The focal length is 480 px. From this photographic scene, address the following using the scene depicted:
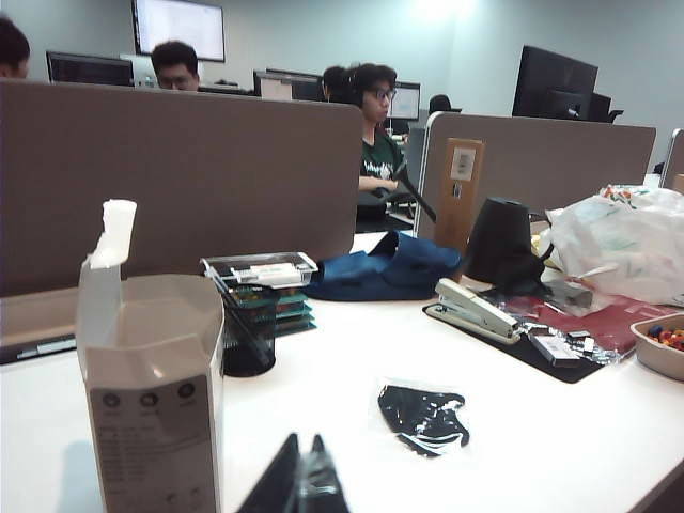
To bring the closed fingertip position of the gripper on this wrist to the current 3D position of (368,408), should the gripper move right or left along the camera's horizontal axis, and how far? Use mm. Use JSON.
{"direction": "right", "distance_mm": 29}

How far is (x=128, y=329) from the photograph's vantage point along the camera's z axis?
0.417 m

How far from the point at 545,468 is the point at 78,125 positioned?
28.86 inches

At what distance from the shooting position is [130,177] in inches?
29.50

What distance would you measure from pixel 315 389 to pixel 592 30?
16.398 feet

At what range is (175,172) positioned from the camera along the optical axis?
2.581 feet

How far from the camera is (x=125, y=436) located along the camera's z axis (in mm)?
321

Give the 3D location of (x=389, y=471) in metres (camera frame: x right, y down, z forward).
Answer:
(0.038, 0.211, 0.480)

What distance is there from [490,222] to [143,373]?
33.39 inches

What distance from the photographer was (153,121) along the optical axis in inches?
29.33

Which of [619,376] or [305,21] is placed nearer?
[619,376]

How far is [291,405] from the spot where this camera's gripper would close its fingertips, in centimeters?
49.8

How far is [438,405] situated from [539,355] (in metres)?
0.230

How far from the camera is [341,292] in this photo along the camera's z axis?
880mm

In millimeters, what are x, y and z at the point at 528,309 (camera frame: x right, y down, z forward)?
(320, 93, 877)

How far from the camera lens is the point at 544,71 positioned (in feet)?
4.960

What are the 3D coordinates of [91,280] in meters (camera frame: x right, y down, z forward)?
(-0.161, 0.014, 0.302)

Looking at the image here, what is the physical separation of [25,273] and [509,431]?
0.689 m

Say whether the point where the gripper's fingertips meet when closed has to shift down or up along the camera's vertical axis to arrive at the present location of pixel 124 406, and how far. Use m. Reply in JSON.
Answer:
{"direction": "down", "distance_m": 0.058}

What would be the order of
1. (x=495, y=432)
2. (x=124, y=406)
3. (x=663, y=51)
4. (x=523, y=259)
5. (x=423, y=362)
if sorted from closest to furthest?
1. (x=124, y=406)
2. (x=495, y=432)
3. (x=423, y=362)
4. (x=523, y=259)
5. (x=663, y=51)

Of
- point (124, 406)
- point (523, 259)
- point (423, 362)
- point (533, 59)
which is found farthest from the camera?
point (533, 59)

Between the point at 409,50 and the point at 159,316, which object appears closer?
the point at 159,316

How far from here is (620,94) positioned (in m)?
4.301

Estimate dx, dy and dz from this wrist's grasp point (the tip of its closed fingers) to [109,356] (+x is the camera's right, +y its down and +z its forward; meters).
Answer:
(-0.139, 0.023, 0.205)

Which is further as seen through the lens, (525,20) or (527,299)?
(525,20)

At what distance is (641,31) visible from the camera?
13.493ft

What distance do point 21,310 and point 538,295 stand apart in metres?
0.866
